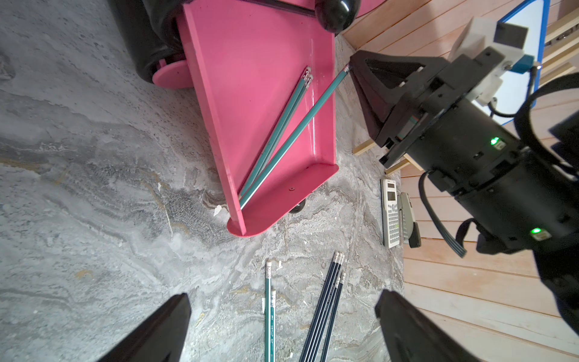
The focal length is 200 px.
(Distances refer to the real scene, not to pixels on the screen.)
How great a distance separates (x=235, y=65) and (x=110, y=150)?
0.124 metres

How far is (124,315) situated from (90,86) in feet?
0.580

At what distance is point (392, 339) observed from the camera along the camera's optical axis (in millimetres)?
84

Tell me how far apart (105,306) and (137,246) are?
1.80 inches

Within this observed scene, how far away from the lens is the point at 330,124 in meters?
0.263

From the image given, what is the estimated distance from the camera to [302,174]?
27.4 centimetres

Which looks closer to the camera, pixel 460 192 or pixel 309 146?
pixel 460 192

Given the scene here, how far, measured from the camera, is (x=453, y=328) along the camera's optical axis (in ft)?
1.825

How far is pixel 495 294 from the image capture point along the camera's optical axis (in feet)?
1.677

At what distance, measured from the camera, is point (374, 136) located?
17.9cm

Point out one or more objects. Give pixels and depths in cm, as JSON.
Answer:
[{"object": "teal pencil", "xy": [294, 134], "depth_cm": 20.5}, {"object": "open drawer", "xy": [250, 62], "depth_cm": 18.7}]

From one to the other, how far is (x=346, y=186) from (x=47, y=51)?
0.418 m

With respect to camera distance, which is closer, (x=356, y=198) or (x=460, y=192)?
(x=460, y=192)

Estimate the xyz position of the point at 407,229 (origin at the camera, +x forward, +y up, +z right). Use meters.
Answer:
(0.558, -0.113, 0.340)

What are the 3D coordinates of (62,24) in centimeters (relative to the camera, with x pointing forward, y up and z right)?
(15.4, 11.5, -16.8)

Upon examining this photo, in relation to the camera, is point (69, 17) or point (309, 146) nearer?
point (69, 17)

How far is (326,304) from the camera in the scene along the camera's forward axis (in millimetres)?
340

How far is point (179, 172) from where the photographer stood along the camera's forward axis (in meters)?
0.203
